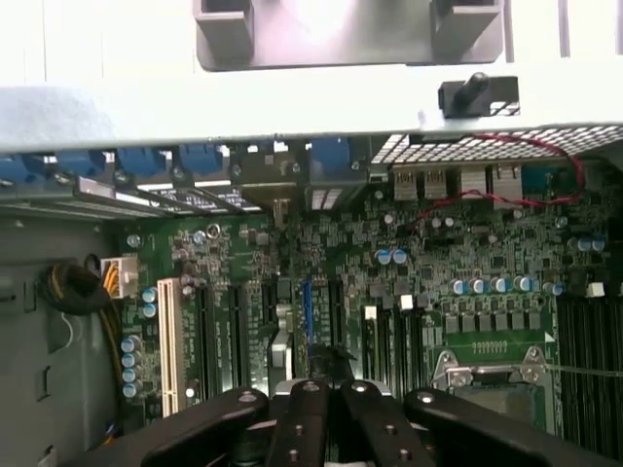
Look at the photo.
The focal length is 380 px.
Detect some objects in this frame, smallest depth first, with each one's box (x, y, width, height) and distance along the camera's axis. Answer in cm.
- blue capacitor: [117, 148, 49, 30]; 12.2 cm
- blue capacitor: [179, 144, 44, 31]; 12.2 cm
- blue capacitor: [56, 150, 50, 27]; 12.2 cm
- blue capacitor: [0, 155, 46, 28]; 12.6 cm
- white power connector: [100, 257, 38, 42]; 22.1 cm
- beige expansion slot: [157, 278, 29, 139]; 22.7 cm
- black memory slot: [328, 280, 18, 65]; 23.1 cm
- blue capacitor: [392, 249, 16, 16]; 23.2 cm
- blue capacitor: [376, 249, 16, 17]; 23.2 cm
- black memory slot: [378, 309, 15, 81]; 23.2 cm
- blue capacitor: [141, 287, 17, 17]; 23.3 cm
- blue capacitor: [142, 304, 16, 14]; 23.3 cm
- black memory slot: [228, 284, 22, 103]; 23.5 cm
- black memory slot: [558, 298, 65, 162]; 23.5 cm
- black memory slot: [262, 280, 15, 45]; 23.6 cm
- black memory slot: [196, 284, 26, 116]; 23.7 cm
- black memory slot: [407, 311, 20, 79]; 23.7 cm
- blue capacitor: [592, 236, 14, 16]; 23.7 cm
- green motherboard: [115, 184, 503, 250]; 24.0 cm

